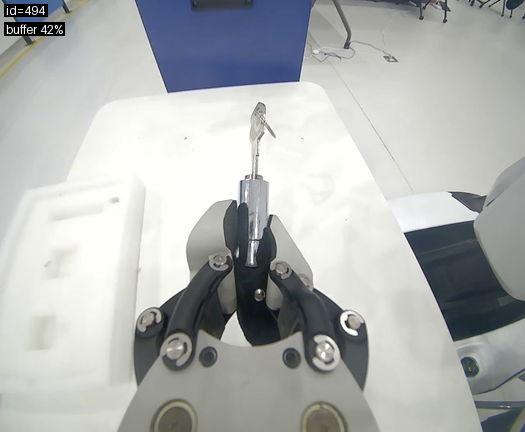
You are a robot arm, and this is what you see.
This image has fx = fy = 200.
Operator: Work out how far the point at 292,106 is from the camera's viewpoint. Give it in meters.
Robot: 0.475
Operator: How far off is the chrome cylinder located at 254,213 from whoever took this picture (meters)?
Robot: 0.111
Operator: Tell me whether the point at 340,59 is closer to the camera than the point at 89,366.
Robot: no
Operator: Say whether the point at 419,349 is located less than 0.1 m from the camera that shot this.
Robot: no
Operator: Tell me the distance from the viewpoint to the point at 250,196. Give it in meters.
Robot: 0.114
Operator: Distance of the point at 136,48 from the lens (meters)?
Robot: 2.002
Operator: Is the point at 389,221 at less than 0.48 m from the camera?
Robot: yes
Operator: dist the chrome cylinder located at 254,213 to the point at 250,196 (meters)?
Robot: 0.011
